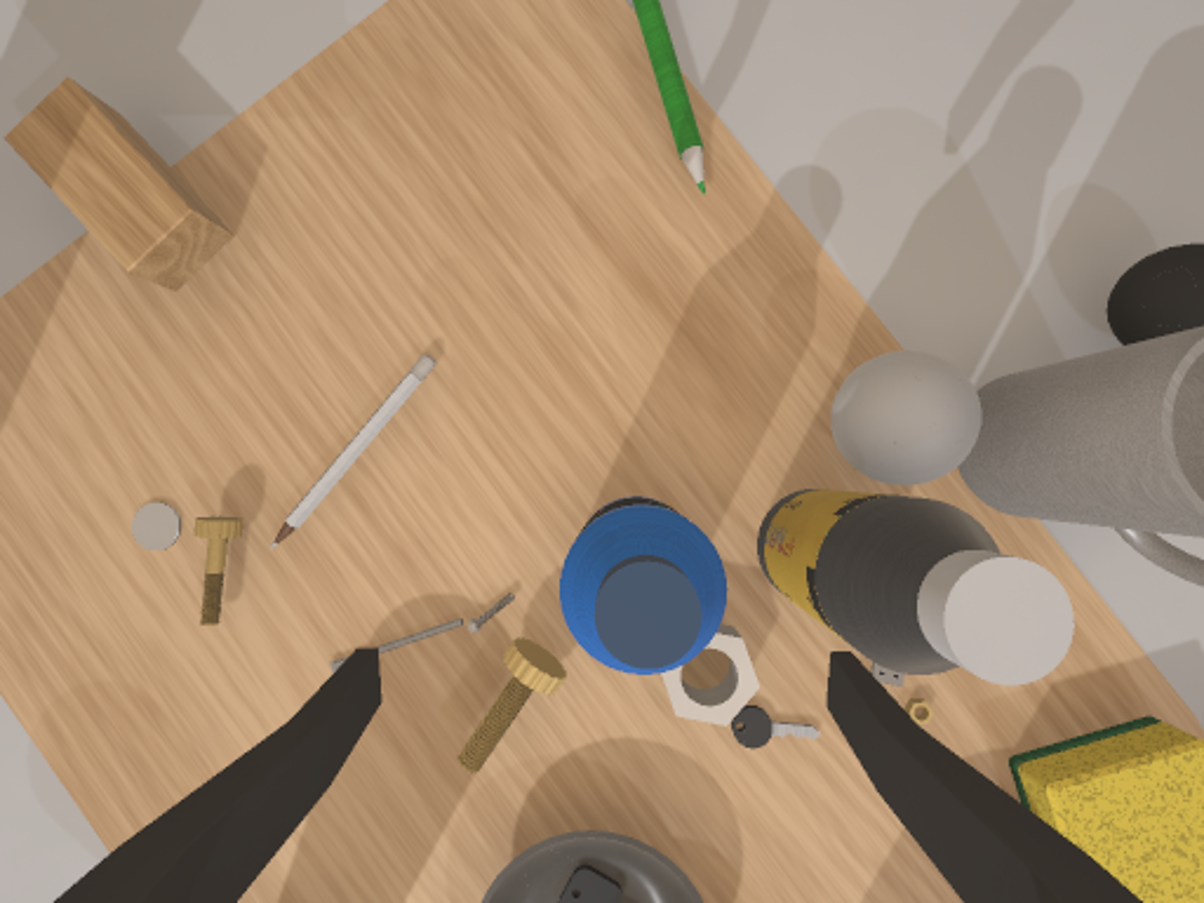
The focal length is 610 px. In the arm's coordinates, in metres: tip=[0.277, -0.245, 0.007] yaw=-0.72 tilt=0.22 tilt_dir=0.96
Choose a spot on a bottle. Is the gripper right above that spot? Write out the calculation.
Bottle: at (643, 591)
Spot straight below the gripper: (606, 645)
Offset right in the picture ≈ 0.010 m
Offset up in the picture ≈ 0.016 m
Picture right, in the arm's axes = (cos(yaw), sin(yaw)) = (cos(-0.72), sin(-0.72)) = (0.752, -0.659)
Picture up, in the arm's axes = (-sin(yaw), cos(yaw)) = (0.659, 0.752)
Move = offset right × picture right + offset up × picture up = 0.010 × (0.752, -0.659) + 0.016 × (0.659, 0.752) = (0.018, 0.005) m
Goal = tip + move = (0.277, -0.245) + (0.018, 0.005) = (0.295, -0.240) m
Length of the move = √(0.018² + 0.005²) = 0.019 m
Lined up (within 0.02 m)? 0.019 < 0.02, so yes
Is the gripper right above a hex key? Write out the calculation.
Hex key: at (407, 640)
Spot straight below the gripper: (606, 645)
Offset right in the picture ≈ -0.096 m
Offset up in the picture ≈ -0.031 m
Picture right, in the arm's axes = (cos(yaw), sin(yaw)) = (cos(-0.72), sin(-0.72)) = (0.752, -0.659)
Picture up, in the arm's axes = (-sin(yaw), cos(yaw)) = (0.659, 0.752)
Move = offset right × picture right + offset up × picture up = -0.096 × (0.752, -0.659) + (-0.031) × (0.659, 0.752) = (-0.093, 0.040) m
Goal = tip + move = (0.277, -0.245) + (-0.093, 0.040) = (0.184, -0.205) m
Length of the move = √((-0.093)² + 0.040²) = 0.101 m
Lined up (within 0.02 m)? 0.101 ≥ 0.02, so no
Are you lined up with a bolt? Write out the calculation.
Bolt: at (527, 673)
Spot straight below the gripper: (606, 645)
Offset right in the picture ≈ -0.035 m
Offset up in the picture ≈ -0.037 m
Picture right, in the arm's axes = (cos(yaw), sin(yaw)) = (cos(-0.72), sin(-0.72)) = (0.752, -0.659)
Picture up, in the arm's axes = (-sin(yaw), cos(yaw)) = (0.659, 0.752)
Move = offset right × picture right + offset up × picture up = -0.035 × (0.752, -0.659) + (-0.037) × (0.659, 0.752) = (-0.051, -0.005) m
Goal = tip + move = (0.277, -0.245) + (-0.051, -0.005) = (0.226, -0.250) m
Length of the move = √((-0.051)² + (-0.005)²) = 0.051 m
Lined up (within 0.02 m)? 0.051 ≥ 0.02, so no
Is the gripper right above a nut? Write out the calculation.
Nut: at (720, 694)
Spot straight below the gripper: (606, 645)
Offset right in the picture ≈ 0.049 m
Offset up in the picture ≈ -0.051 m
Picture right, in the arm's axes = (cos(yaw), sin(yaw)) = (cos(-0.72), sin(-0.72)) = (0.752, -0.659)
Picture up, in the arm's axes = (-sin(yaw), cos(yaw)) = (0.659, 0.752)
Move = offset right × picture right + offset up × picture up = 0.049 × (0.752, -0.659) + (-0.051) × (0.659, 0.752) = (0.003, -0.071) m
Goal = tip + move = (0.277, -0.245) + (0.003, -0.071) = (0.280, -0.316) m
Length of the move = √(0.003² + (-0.071)²) = 0.071 m
Lined up (within 0.02 m)? 0.071 ≥ 0.02, so no
